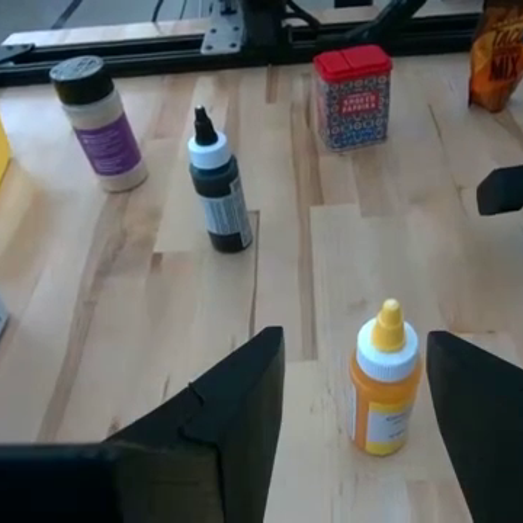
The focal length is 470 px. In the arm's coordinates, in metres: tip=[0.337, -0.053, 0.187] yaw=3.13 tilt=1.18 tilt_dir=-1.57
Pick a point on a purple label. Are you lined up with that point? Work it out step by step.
Purple label: pixel (100, 124)
Going straight down, the gripper lands: below the image
Gap right in the image ≈ -0.193 m
Gap up in the image ≈ 0.304 m
Image right, in the arm's axes = (cos(yaw), sin(yaw)) = (cos(3.13), sin(3.13)) = (-1.000, 0.012)
Image up, in the arm's axes = (-sin(yaw), cos(yaw)) = (-0.012, -1.000)
Move = gap right × image right + gap up × image up = -0.193 × (-1.000, 0.012) + 0.304 × (-0.012, -1.000) = (0.189, -0.306) m
Goal = tip + move = (0.337, -0.053) + (0.189, -0.306) = (0.526, -0.359) m
Length of the move = √(0.189² + (-0.306)²) = 0.360 m
Lined up (within 0.02 m)? 0.360 ≥ 0.02, so no
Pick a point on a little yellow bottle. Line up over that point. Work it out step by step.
Little yellow bottle: pixel (382, 381)
Going straight down, the gripper lands: below the image
Gap right in the image ≈ 0.017 m
Gap up in the image ≈ 0.051 m
Image right, in the arm's axes = (cos(yaw), sin(yaw)) = (cos(3.13), sin(3.13)) = (-1.000, 0.012)
Image up, in the arm's axes = (-sin(yaw), cos(yaw)) = (-0.012, -1.000)
Move = gap right × image right + gap up × image up = 0.017 × (-1.000, 0.012) + 0.051 × (-0.012, -1.000) = (-0.018, -0.051) m
Goal = tip + move = (0.337, -0.053) + (-0.018, -0.051) = (0.319, -0.104) m
Length of the move = √((-0.018)² + (-0.051)²) = 0.054 m
Already lined up (within 0.02 m)? 0.054 ≥ 0.02, so no
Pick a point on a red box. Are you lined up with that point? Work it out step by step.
Red box: pixel (352, 99)
Going straight down, the gripper lands: below the image
Gap right in the image ≈ 0.023 m
Gap up in the image ≈ 0.359 m
Image right, in the arm's axes = (cos(yaw), sin(yaw)) = (cos(3.13), sin(3.13)) = (-1.000, 0.012)
Image up, in the arm's axes = (-sin(yaw), cos(yaw)) = (-0.012, -1.000)
Move = gap right × image right + gap up × image up = 0.023 × (-1.000, 0.012) + 0.359 × (-0.012, -1.000) = (-0.027, -0.359) m
Goal = tip + move = (0.337, -0.053) + (-0.027, -0.359) = (0.310, -0.412) m
Length of the move = √((-0.027)² + (-0.359)²) = 0.360 m
Lined up (within 0.02 m)? 0.360 ≥ 0.02, so no
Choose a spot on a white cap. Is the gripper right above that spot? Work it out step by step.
White cap: pixel (209, 151)
Going straight down, the gripper lands: below the image
Gap right in the image ≈ -0.083 m
Gap up in the image ≈ 0.219 m
Image right, in the arm's axes = (cos(yaw), sin(yaw)) = (cos(3.13), sin(3.13)) = (-1.000, 0.012)
Image up, in the arm's axes = (-sin(yaw), cos(yaw)) = (-0.012, -1.000)
Move = gap right × image right + gap up × image up = -0.083 × (-1.000, 0.012) + 0.219 × (-0.012, -1.000) = (0.080, -0.220) m
Goal = tip + move = (0.337, -0.053) + (0.080, -0.220) = (0.417, -0.273) m
Length of the move = √(0.080² + (-0.220)²) = 0.234 m
Lined up (within 0.02 m)? 0.234 ≥ 0.02, so no
